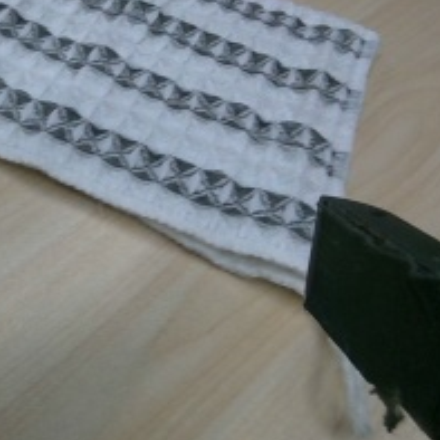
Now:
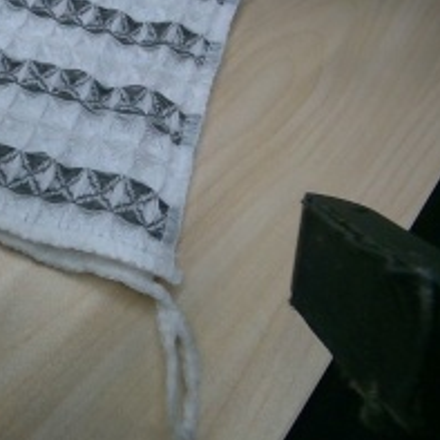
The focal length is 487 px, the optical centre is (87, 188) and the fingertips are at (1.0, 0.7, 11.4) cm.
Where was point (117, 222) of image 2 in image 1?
[291, 236]
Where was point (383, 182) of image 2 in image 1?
out of view
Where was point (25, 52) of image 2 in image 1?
[192, 84]
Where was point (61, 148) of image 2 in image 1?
[235, 169]
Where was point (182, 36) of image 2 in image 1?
[326, 83]
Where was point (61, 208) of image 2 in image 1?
[239, 220]
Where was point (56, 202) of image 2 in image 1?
[233, 214]
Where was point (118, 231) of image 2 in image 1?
[292, 244]
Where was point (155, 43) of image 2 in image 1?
[303, 87]
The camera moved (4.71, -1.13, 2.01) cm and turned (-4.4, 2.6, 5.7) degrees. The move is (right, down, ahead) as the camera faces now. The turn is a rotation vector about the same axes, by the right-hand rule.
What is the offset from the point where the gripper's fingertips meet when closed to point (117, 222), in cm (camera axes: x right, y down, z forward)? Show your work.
In image 1: (291, 236)
Lens distortion: small
Corrected for the turn = (291, 236) rotated by (4.4, -2.6, -5.7) degrees = (267, 179)
Disparity in x = 267 − 117 = 150 px
Pixels from centre = 267 − 87 = 180 px
Depth = (focal length × move right − pixels from centre × move ahead) ÷ disparity = (487 × 4.71 − 180 × 2.01) ÷ 150 = (2293.77 − 361.8) ÷ 150 = 1931.97 ÷ 150 = 12.9 cm
Right of the camera = (x − centre x) × depth ÷ focal length = (117 − 87) × 12.9 ÷ 487 = 0.8 cm
Down from the camera = (y − centre y) × depth ÷ focal length = (222 − 188) × 12.9 ÷ 487 = 0.9 cm
From the fingertips = (right, down, depth) − fingertips = (0.8, 0.9, 12.9) − (1.0, 0.7, 11.4) = (-0.2, 0.2, 1.5) cm
Between the fingers? maybe
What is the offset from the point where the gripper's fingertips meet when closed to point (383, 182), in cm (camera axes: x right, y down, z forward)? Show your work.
In image 1: out of view, so can't triangulate
Depth by eye ≈ 15.6 cm
Right of the camera = (x − centre x) × depth ÷ focal length = (383 − 87) × 15.6 ÷ 487 = 9.5 cm
Down from the camera = (y − centre y) × depth ÷ focal length = (182 − 188) × 15.6 ÷ 487 = -0.2 cm
From the fingertips = (right, down, depth) − fingertips = (9.5, -0.2, 15.6) − (1.0, 0.7, 11.4) = (8.5, -0.9, 4.2) cm
Between the fingers? no
